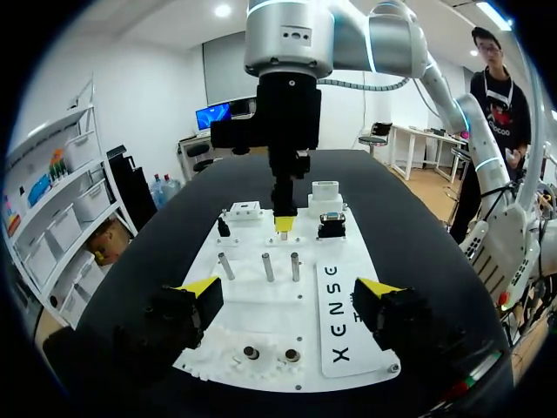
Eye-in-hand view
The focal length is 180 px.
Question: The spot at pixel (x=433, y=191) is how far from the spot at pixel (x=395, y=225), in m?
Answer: approximately 2.556 m

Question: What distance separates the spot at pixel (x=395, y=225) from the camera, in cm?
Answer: approximately 28.8 cm

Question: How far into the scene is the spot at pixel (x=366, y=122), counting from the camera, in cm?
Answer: approximately 250.1 cm

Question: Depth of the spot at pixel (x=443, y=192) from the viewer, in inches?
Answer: approximately 76.2 in

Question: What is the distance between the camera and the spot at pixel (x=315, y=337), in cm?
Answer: approximately 14.4 cm

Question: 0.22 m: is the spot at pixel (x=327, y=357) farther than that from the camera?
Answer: no

